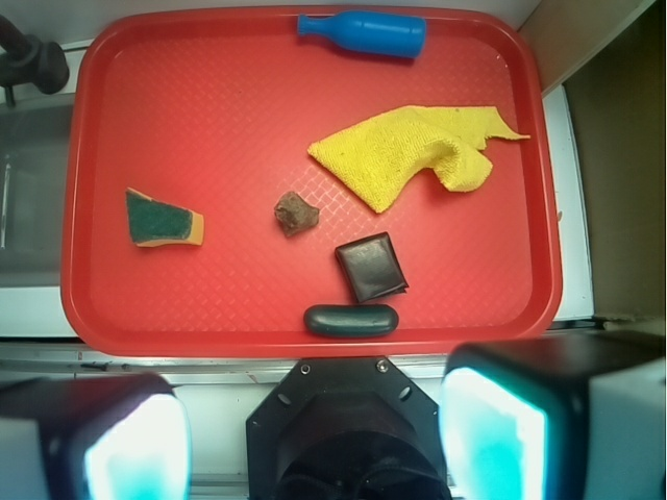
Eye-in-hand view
Query: Tell me how far it is between the tray seen at (x=94, y=156) and the green sponge seen at (x=163, y=221). [cm] Reply in plain English.
Result: Straight line: 10.3cm.
Query: Tell me how far it is between the spot at pixel (x=404, y=157) and the spot at pixel (x=581, y=240). [cm] Reply in plain English.
Result: Straight line: 18.2cm.
Query: Tell me how far it is between the spot at pixel (x=335, y=74) and the spot at pixel (x=163, y=93). [cm] Reply in plain English.
Result: Straight line: 15.1cm.
